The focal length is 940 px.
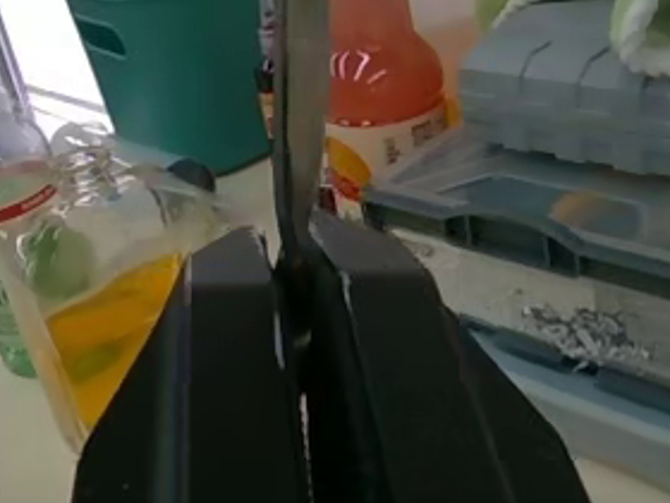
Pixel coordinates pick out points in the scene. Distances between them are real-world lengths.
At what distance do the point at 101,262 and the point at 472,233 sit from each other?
0.152 metres

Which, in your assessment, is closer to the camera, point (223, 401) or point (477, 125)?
point (223, 401)

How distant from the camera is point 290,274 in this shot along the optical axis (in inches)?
3.30

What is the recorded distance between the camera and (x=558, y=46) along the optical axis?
1.297 ft

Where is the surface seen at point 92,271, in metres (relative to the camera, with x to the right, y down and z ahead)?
(-0.102, 0.009, 0.387)

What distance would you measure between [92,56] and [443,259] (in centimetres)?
40.2

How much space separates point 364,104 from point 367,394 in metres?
0.394

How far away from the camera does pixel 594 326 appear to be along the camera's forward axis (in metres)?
0.368

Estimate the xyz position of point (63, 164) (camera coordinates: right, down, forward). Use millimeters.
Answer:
(-119, -38, 400)

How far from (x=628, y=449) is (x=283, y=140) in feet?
1.024

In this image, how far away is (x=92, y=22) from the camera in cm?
67.2

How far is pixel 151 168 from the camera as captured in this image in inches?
16.43

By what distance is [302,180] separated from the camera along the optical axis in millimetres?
88

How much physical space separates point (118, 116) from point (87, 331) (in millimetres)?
367

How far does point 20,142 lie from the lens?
45.1 centimetres

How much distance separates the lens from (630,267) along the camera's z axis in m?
0.343

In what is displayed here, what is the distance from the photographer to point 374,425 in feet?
0.213

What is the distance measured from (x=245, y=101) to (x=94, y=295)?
310 mm

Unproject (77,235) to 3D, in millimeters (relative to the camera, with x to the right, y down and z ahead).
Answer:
(-109, -6, 389)
